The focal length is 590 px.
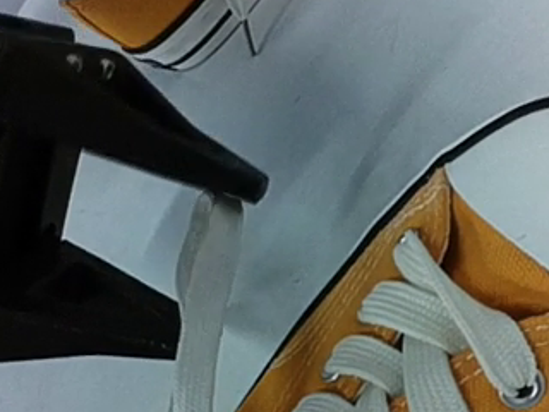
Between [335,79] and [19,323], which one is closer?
[19,323]

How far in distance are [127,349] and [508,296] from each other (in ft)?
0.340

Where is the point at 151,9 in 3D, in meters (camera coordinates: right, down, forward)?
(-0.059, -0.093, 0.267)

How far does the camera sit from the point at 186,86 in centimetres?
29.9

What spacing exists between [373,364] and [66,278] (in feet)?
0.345

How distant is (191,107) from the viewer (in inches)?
11.37

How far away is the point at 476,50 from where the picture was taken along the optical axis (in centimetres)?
19.3

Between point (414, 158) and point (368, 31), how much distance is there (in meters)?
0.065

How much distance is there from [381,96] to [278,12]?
3.35 inches

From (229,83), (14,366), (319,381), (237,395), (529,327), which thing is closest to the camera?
(529,327)

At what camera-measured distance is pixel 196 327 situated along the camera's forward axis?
0.470ft

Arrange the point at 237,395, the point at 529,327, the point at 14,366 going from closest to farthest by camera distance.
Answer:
the point at 529,327 → the point at 237,395 → the point at 14,366

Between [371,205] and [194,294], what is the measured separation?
7.8cm

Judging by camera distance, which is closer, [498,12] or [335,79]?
[498,12]

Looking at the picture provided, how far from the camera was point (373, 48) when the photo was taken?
0.224m

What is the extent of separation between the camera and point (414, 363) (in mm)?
118

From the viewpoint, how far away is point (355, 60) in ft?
0.745

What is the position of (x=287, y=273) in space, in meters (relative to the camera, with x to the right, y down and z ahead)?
(0.005, 0.025, 0.214)

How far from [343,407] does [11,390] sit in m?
0.287

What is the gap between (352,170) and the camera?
210mm

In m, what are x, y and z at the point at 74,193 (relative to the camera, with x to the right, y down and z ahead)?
(-0.120, -0.010, 0.344)

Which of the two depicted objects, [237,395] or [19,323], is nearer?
[19,323]

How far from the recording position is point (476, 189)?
0.131m
